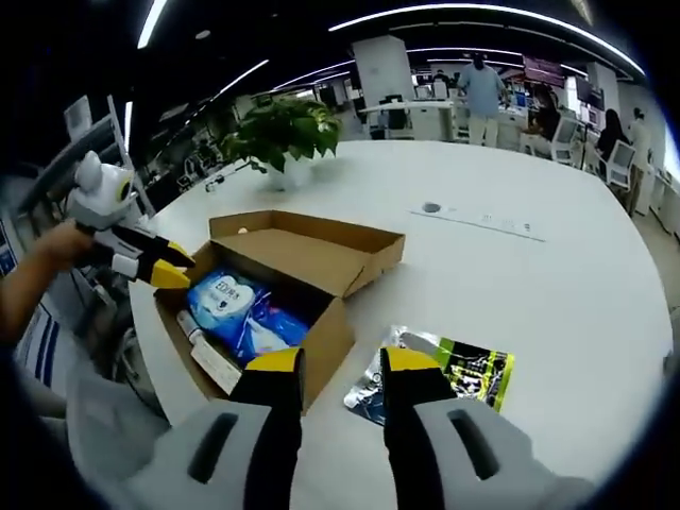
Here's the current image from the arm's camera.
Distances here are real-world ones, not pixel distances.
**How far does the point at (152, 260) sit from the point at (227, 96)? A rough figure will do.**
682 centimetres.

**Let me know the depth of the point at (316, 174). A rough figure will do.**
75 centimetres.

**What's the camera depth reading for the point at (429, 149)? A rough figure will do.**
75 centimetres.

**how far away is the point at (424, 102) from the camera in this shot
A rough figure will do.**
264 centimetres.

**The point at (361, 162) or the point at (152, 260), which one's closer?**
The point at (152, 260).

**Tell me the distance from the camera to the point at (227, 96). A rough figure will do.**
454 centimetres.

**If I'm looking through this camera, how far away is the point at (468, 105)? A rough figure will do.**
191 centimetres.

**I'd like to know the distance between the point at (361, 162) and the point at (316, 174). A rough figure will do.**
17 centimetres.

